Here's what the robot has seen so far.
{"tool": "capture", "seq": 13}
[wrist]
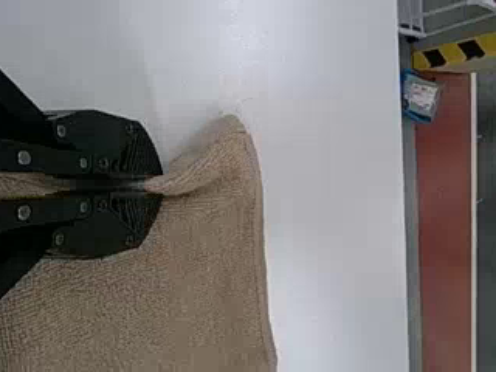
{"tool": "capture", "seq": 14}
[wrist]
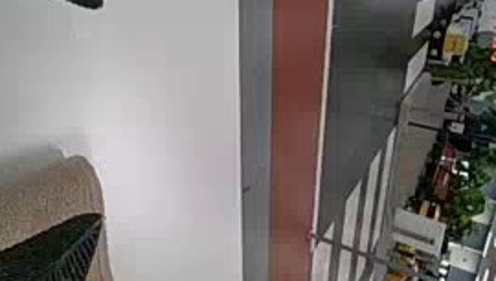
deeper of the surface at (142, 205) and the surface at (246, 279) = The surface at (246, 279)
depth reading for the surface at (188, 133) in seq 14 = 440 mm
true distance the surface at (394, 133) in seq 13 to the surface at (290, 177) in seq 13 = 156 mm
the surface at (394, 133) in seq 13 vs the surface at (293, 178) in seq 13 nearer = The surface at (293, 178) in seq 13
